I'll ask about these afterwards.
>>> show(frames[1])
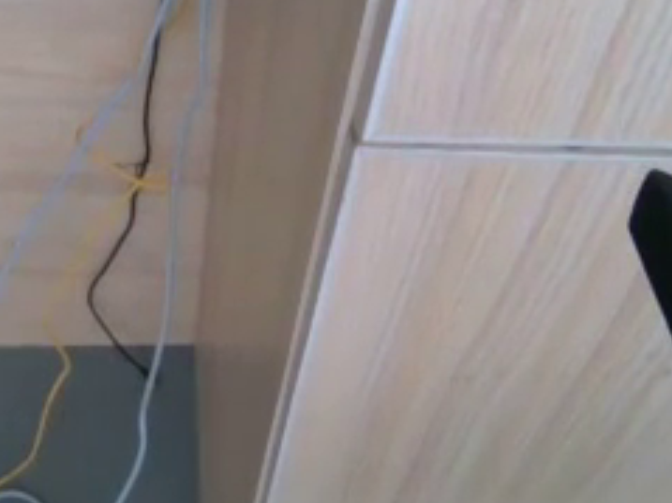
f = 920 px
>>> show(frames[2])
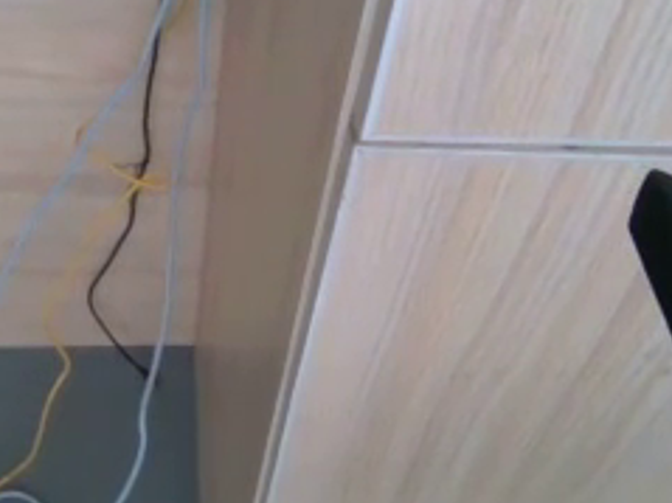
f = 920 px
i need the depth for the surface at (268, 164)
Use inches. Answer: Approximately 23.8 in.
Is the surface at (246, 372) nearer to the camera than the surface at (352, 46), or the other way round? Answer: The surface at (352, 46).
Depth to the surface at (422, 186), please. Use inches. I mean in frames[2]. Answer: Approximately 17.8 in.
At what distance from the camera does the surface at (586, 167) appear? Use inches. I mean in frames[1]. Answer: Approximately 18.0 in.
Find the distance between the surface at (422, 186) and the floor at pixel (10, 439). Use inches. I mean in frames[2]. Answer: Approximately 32.0 in.
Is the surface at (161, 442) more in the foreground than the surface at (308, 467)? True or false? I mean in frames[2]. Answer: False.
